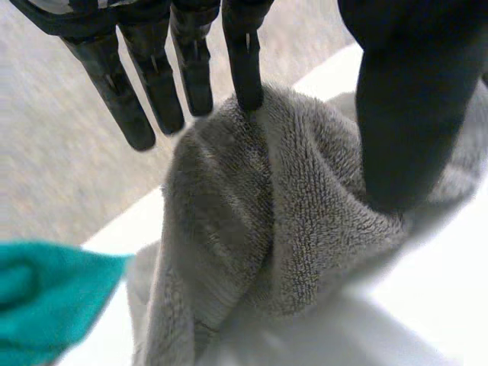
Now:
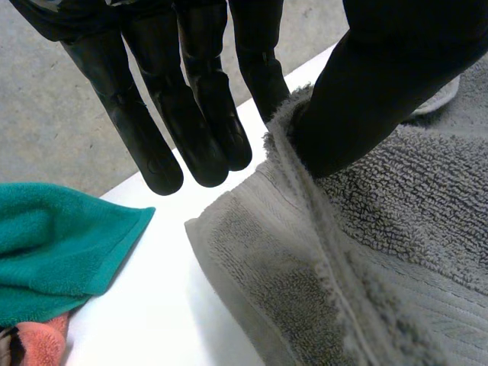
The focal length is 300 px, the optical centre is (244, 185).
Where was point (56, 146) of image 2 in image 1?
[47, 195]
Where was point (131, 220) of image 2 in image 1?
[110, 266]
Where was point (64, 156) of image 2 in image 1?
[55, 203]
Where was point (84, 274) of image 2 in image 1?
[62, 324]
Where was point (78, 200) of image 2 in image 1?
[60, 252]
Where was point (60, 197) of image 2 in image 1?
[42, 251]
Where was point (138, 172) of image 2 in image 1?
[126, 212]
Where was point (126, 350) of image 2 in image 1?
out of view
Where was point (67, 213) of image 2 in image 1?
[49, 265]
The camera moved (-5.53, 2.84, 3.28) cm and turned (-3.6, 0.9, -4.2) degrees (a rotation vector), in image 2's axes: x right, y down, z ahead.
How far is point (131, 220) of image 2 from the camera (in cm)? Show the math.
Same point in image 1: (110, 266)
Lens distortion: small
With the camera's turn undone = (110, 266) rotated by (3.6, -0.9, 4.2) degrees = (101, 237)
Shift in x = 101 - 131 = -30 px
Pixels from centre = 101 - 244 = -143 px
Depth = (focal length * move right - pixels from centre * move ahead) / shift = (300 * (-5.53) - (-143) * 3.28) / (-30) = (-1659 - (-469.04)) / (-30) = -1189.96 / (-30) = 39.7 cm
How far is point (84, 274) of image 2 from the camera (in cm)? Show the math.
Same point in image 1: (62, 324)
Lens distortion: small
With the camera's turn undone = (62, 324) rotated by (3.6, -0.9, 4.2) degrees = (51, 289)
Shift in x = 51 - 84 = -33 px
Pixels from centre = 51 - 244 = -193 px
Depth = (focal length * move right - pixels from centre * move ahead) / shift = (300 * (-5.53) - (-193) * 3.28) / (-33) = (-1659 - (-633.04)) / (-33) = -1025.96 / (-33) = 31.1 cm
